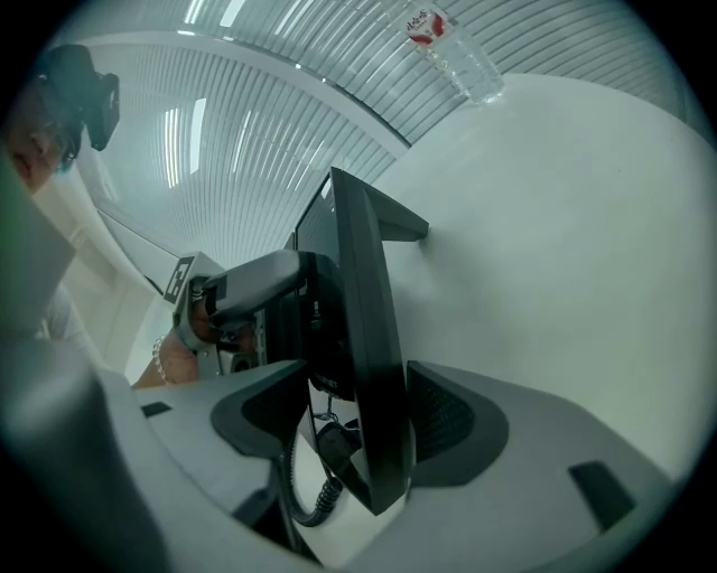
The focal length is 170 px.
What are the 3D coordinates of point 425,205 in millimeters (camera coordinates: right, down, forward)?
(80, -94, 187)

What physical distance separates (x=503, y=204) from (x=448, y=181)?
0.084 metres

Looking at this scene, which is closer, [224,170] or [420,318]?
[420,318]

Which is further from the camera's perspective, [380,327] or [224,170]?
[224,170]

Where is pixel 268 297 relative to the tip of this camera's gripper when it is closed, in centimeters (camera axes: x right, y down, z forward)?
(-5.5, -4.3, 0.1)

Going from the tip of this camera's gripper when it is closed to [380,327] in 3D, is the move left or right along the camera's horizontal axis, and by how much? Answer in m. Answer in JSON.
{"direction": "right", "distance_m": 0.018}

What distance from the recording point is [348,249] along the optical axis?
9.2 cm

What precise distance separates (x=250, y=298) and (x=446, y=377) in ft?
0.399

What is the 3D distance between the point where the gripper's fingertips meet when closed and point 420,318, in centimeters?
7.5

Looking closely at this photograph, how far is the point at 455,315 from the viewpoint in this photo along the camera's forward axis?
11.8 cm

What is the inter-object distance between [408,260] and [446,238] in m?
0.047

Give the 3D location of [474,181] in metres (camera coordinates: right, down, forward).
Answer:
(0.114, -0.100, 0.134)

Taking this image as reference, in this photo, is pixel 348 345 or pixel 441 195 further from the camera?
pixel 441 195

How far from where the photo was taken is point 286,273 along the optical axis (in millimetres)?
101

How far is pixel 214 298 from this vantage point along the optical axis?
11.7 centimetres

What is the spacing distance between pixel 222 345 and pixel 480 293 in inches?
8.82

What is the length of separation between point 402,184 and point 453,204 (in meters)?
0.138

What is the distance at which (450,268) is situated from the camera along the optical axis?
0.438 feet

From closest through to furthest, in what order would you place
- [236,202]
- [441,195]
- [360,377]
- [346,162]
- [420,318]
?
[360,377] < [420,318] < [441,195] < [346,162] < [236,202]

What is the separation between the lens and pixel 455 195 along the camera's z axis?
15.1cm

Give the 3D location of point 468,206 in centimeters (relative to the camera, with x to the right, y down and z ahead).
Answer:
(10.1, -7.1, 13.2)

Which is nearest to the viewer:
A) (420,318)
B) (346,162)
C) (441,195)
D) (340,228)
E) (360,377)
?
(360,377)

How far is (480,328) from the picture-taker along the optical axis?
0.329 feet

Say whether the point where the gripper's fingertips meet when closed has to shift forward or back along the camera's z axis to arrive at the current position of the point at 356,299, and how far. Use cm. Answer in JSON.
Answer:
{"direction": "back", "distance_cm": 2.2}

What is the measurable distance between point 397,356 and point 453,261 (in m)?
0.096

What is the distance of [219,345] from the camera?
0.126 meters

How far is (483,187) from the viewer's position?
0.406 ft
